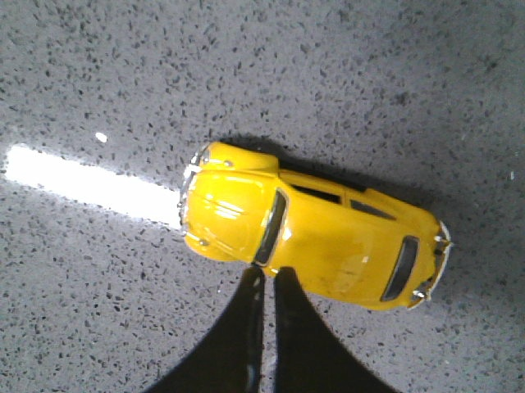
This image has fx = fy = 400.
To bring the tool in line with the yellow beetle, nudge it right.
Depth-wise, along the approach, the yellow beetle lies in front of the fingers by 3 cm.
